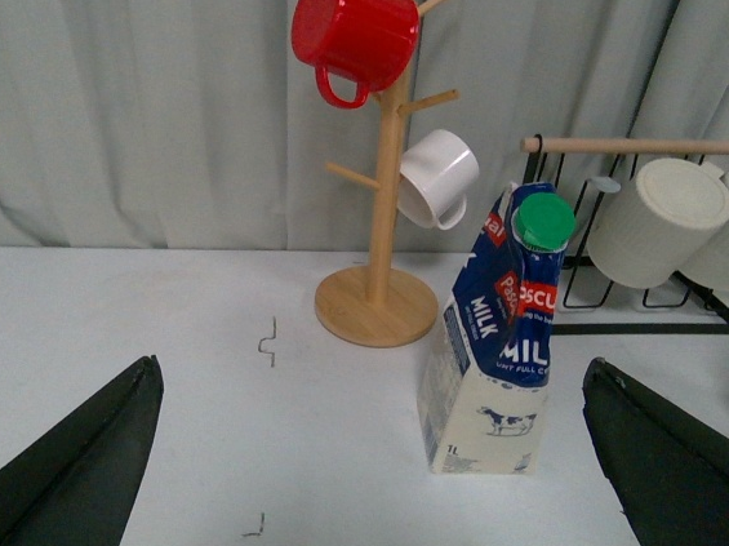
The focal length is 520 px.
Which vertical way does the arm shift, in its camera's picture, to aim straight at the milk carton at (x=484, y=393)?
down

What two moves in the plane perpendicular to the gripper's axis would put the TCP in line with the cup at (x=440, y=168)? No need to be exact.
right: 10 cm and down: 9 cm

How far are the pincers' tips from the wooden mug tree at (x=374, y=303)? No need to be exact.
42 cm

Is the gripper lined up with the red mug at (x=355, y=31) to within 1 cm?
no

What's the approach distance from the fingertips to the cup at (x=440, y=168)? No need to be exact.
36 cm

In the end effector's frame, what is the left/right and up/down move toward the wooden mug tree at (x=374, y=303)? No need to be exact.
right: 5 cm and down: 23 cm

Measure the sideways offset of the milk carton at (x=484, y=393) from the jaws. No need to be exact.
right: 9 cm

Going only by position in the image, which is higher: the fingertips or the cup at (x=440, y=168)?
the cup at (x=440, y=168)

